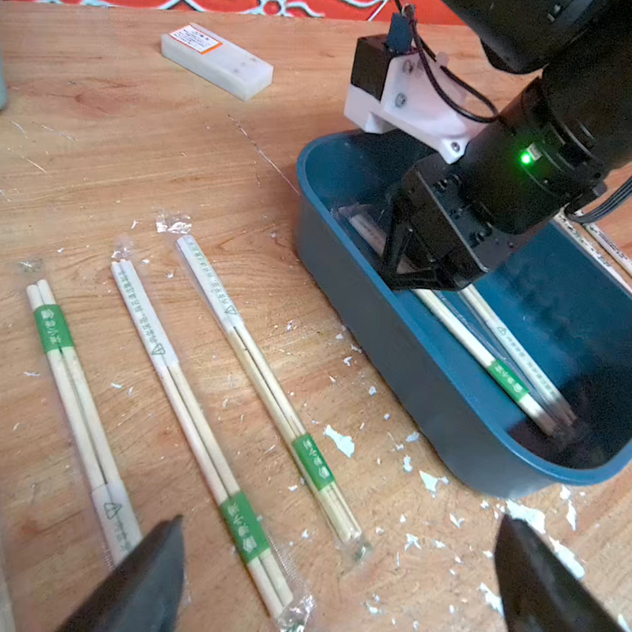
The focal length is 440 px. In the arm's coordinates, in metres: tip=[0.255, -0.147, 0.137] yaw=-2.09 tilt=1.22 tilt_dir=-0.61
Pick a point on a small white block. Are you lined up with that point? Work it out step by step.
Small white block: pixel (195, 48)
Spot straight below the gripper: (259, 624)
Offset right in the picture ≈ -0.113 m
Offset up in the picture ≈ 0.409 m
Picture right, in the arm's axes = (cos(yaw), sin(yaw)) = (cos(-2.09), sin(-2.09)) = (-0.496, -0.868)
Picture up, in the arm's axes = (-sin(yaw), cos(yaw)) = (0.868, -0.496)
Move = offset right × picture right + offset up × picture up = -0.113 × (-0.496, -0.868) + 0.409 × (0.868, -0.496) = (0.411, -0.105) m
New position = tip + move = (0.255, -0.147) + (0.411, -0.105) = (0.666, -0.252) m
Distance to move = √(0.411² + (-0.105)²) = 0.424 m
Lined up (within 0.02 m)? 0.424 ≥ 0.02, so no
